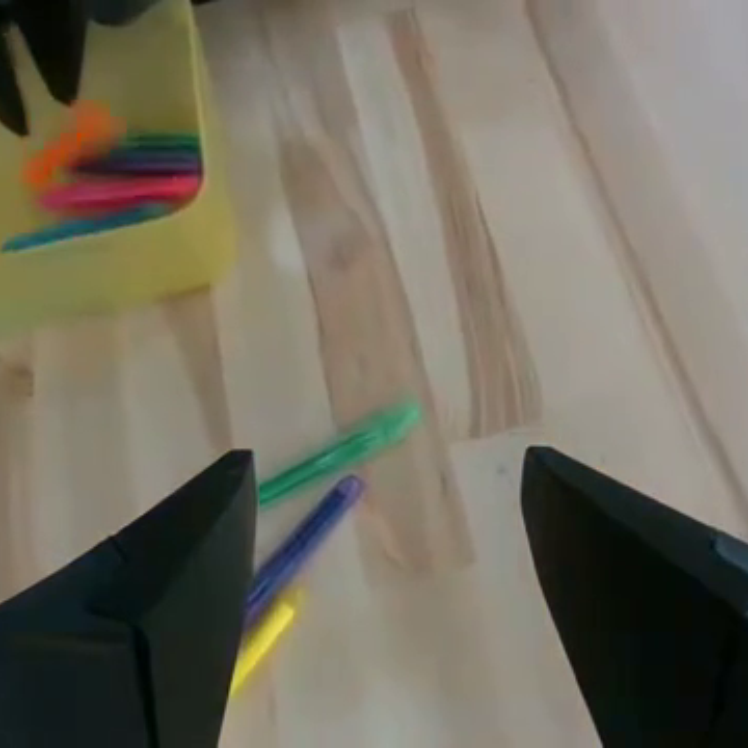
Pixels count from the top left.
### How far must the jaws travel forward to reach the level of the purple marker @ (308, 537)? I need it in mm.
The forward distance from the fingertips along the tool axis to the purple marker @ (308, 537) is 133 millimeters.

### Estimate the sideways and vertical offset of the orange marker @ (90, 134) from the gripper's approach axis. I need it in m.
To line the gripper up with the orange marker @ (90, 134) in its own frame, it should move 0.143 meters left and 0.047 meters up.

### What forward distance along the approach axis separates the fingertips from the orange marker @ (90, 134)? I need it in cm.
The forward offset of the orange marker @ (90, 134) from the gripper's fingertips along the gripper's pointing direction is 28.4 centimeters.

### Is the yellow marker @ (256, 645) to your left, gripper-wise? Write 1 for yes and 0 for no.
1

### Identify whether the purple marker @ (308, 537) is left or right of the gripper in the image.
In the photo, the purple marker @ (308, 537) is found to the left of the gripper.

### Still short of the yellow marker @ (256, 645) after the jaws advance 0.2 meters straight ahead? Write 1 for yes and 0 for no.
0

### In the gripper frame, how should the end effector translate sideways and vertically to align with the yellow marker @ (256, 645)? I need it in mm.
The in-plane displacement from the gripper axis to the yellow marker @ (256, 645) amounts to 42 millimeters left and 132 millimeters down.

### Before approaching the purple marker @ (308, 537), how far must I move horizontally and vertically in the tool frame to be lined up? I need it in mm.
To center the purple marker @ (308, 537) on the tool axis, the gripper moves 23 millimeters left and 101 millimeters down.

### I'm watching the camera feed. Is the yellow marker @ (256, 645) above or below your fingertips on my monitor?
In the photo, the yellow marker @ (256, 645) is below the fingertips.

